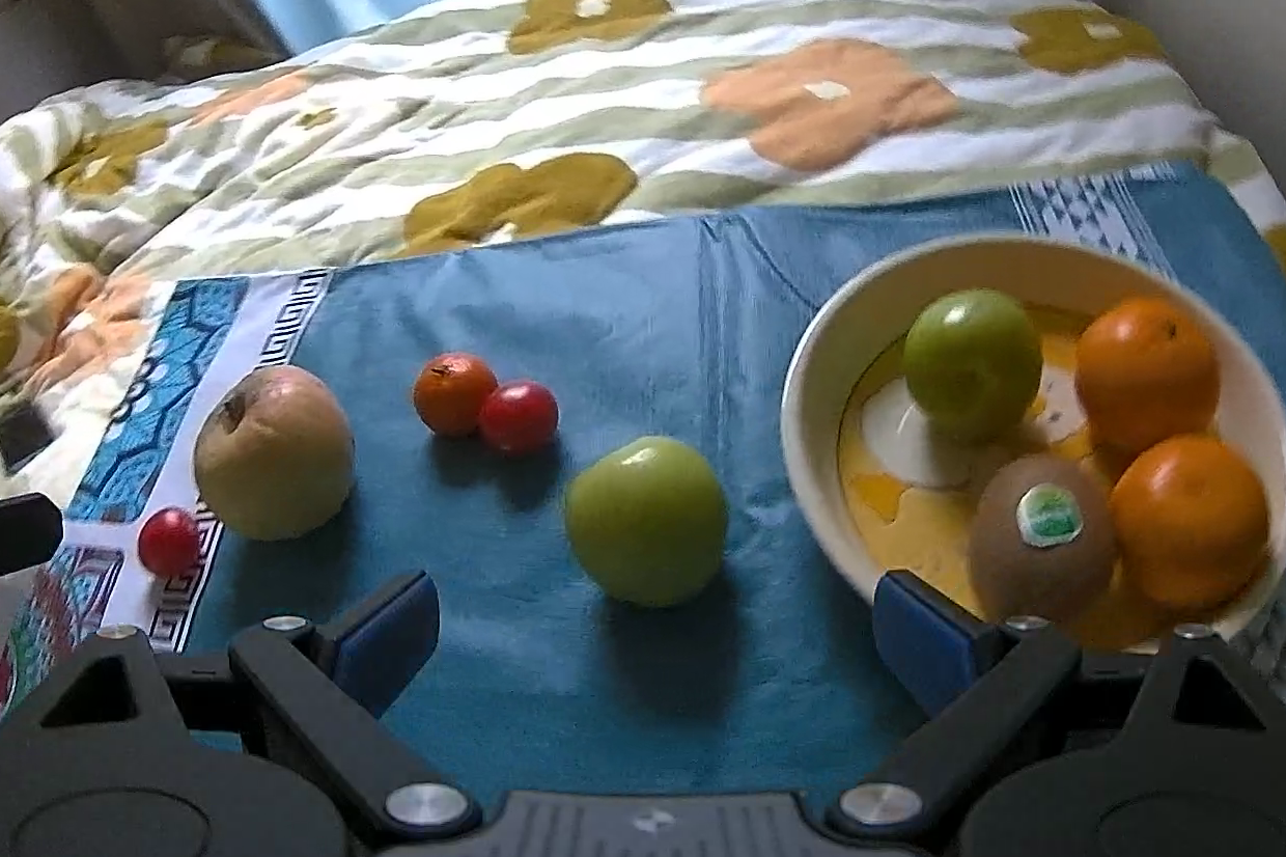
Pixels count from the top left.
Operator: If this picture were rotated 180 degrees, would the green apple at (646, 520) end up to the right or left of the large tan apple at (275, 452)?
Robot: left
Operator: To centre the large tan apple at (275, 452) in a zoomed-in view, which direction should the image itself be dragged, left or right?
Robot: right
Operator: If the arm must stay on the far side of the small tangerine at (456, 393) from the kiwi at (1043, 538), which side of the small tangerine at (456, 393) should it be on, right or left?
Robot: left
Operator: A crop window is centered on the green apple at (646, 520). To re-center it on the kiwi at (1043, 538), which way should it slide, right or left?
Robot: right
